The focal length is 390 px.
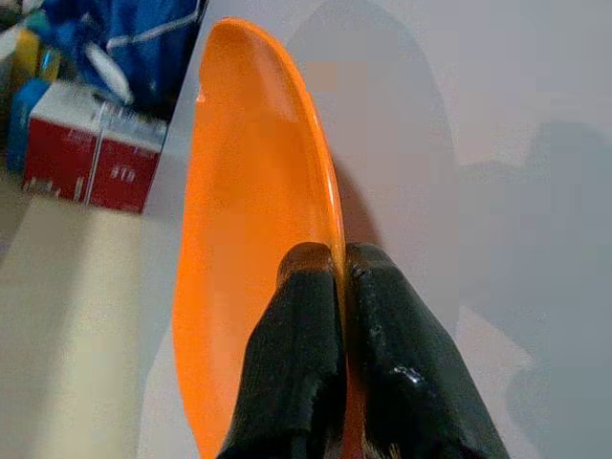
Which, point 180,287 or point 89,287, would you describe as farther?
point 89,287

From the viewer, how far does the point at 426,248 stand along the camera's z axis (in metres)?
0.115

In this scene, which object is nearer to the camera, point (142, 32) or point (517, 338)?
point (517, 338)

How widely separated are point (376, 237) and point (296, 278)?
6.7 centimetres

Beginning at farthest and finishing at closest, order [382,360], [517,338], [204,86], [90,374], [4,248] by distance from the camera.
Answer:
[4,248]
[90,374]
[204,86]
[517,338]
[382,360]

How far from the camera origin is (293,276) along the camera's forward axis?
0.073 meters

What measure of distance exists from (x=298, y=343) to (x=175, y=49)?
73.6 cm

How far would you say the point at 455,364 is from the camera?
6.2 cm

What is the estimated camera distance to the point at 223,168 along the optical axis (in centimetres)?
23.4

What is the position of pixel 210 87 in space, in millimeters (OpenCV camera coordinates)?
(-53, -76, 214)

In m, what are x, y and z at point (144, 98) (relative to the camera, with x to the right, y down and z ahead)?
(-0.298, -0.233, 0.707)

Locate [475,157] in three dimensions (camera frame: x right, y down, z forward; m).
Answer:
(0.047, -0.019, 0.107)

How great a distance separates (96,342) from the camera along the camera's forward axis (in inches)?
21.11

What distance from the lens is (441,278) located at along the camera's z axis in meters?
0.109

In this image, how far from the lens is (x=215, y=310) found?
0.784 ft

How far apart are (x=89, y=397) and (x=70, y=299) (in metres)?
0.166

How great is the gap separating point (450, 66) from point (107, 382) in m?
0.546

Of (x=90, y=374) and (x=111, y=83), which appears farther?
(x=111, y=83)

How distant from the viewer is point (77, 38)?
0.666 metres

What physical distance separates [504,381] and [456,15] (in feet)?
0.350

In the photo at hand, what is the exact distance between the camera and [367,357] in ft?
0.210

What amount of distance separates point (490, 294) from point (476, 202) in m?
0.025

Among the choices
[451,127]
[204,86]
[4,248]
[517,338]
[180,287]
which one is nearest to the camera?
[517,338]
